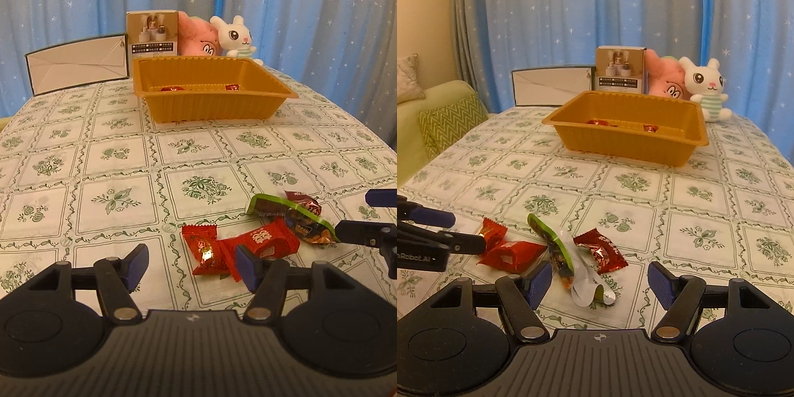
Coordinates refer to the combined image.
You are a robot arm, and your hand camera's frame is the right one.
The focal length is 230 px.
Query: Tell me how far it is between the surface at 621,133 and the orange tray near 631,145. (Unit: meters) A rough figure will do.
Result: 0.03 m
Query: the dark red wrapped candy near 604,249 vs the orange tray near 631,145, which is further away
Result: the orange tray
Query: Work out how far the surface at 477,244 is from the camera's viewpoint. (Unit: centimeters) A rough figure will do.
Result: 19 cm
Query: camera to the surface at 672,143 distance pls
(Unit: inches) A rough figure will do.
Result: 13 in
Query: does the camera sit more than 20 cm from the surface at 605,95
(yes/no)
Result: yes
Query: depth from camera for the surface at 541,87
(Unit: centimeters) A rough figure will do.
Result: 64 cm
